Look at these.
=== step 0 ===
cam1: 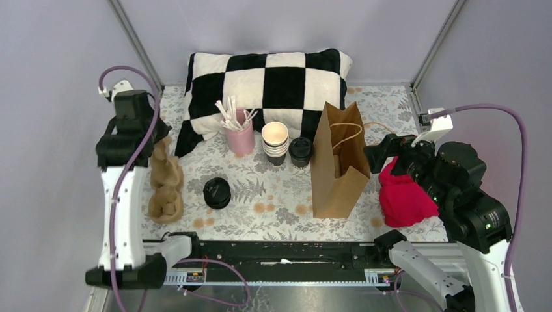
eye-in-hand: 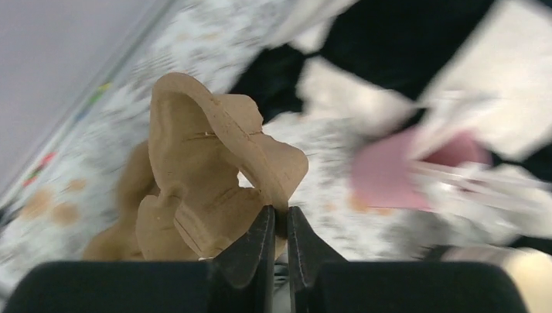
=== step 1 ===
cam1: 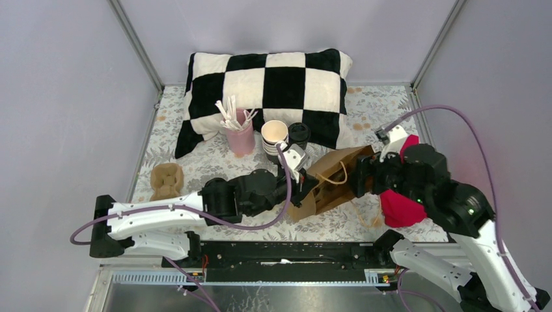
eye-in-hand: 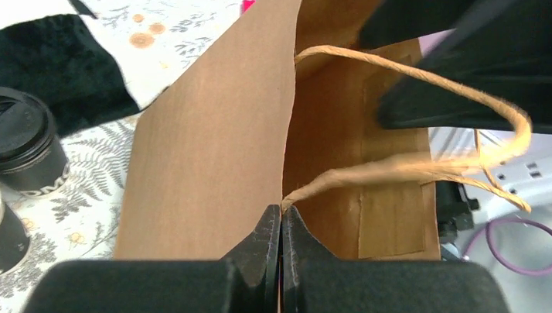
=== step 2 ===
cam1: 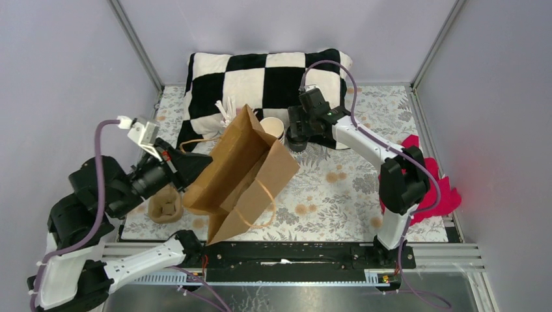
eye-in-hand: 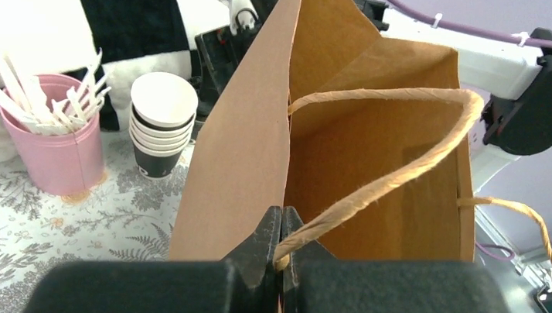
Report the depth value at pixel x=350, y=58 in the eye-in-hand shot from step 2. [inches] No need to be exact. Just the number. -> 8
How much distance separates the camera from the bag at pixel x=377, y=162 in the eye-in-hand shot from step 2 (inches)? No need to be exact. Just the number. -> 9
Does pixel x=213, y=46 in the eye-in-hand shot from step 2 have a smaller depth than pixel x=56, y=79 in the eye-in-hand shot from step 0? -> no
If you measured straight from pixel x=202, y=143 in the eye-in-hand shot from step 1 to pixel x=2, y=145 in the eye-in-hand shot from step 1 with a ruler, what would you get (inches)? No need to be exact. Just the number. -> 9
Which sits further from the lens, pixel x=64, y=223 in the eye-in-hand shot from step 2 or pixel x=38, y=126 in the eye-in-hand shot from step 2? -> pixel x=64, y=223 in the eye-in-hand shot from step 2
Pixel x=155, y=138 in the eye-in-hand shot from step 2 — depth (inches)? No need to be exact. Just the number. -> 18
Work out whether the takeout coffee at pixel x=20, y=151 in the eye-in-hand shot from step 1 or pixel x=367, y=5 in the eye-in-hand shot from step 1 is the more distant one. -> takeout coffee at pixel x=20, y=151 in the eye-in-hand shot from step 1
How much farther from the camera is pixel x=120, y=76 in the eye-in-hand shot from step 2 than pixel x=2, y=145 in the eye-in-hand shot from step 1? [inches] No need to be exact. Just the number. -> 9
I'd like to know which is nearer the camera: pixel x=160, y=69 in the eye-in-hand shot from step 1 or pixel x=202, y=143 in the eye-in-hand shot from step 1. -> pixel x=202, y=143 in the eye-in-hand shot from step 1
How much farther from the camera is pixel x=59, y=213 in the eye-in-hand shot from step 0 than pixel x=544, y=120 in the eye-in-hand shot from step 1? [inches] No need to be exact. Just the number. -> 12
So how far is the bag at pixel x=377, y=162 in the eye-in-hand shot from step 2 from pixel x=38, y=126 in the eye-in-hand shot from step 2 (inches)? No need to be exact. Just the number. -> 15
